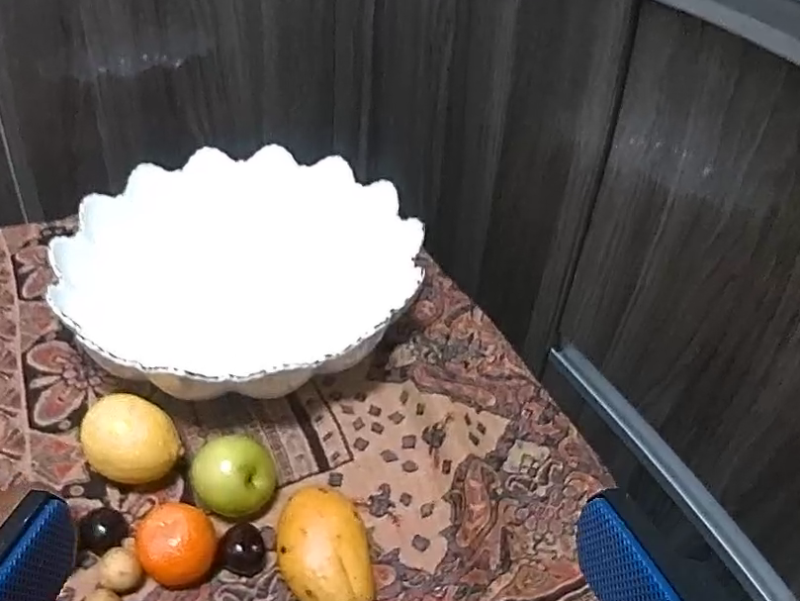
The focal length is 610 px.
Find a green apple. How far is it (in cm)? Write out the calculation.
Pixel: (230, 471)
Opposite edges: (189, 476), (277, 476)
Span in the image = 277 - 189 = 88 px
True span ~ 5.1 cm
Depth = focal length * true span / span in the image = 610 * 5.1 / 88 = 35.4 cm
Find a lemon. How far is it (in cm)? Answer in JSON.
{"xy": [132, 445], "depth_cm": 33.9}
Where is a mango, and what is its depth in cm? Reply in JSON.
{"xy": [324, 551], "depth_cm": 30.1}
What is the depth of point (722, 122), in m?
0.311
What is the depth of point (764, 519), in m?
0.344
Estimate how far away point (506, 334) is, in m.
0.607
